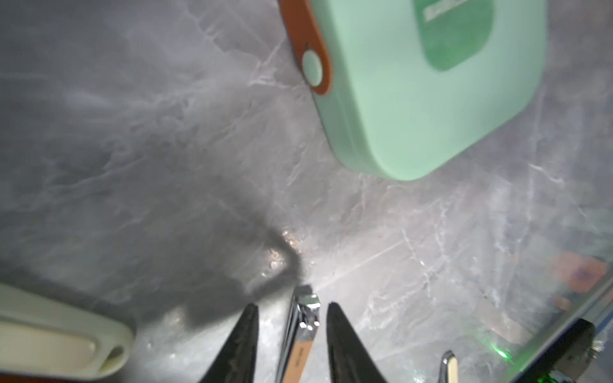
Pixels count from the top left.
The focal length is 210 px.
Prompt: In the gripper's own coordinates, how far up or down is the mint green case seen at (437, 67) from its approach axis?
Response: 91mm up

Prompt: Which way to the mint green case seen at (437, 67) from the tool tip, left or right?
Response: Right

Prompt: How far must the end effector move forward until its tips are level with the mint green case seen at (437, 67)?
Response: 31mm

